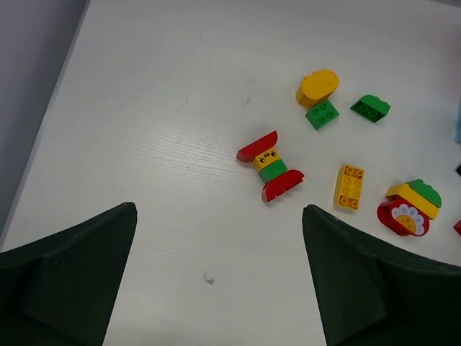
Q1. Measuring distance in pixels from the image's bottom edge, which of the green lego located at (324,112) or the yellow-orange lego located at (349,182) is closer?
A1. the yellow-orange lego

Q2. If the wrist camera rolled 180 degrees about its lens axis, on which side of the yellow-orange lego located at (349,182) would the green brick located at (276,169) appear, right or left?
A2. right

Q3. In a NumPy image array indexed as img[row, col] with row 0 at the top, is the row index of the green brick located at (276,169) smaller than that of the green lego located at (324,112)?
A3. no

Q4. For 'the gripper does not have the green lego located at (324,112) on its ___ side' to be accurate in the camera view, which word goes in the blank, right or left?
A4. left

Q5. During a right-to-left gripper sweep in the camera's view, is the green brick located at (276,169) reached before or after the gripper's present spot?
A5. before

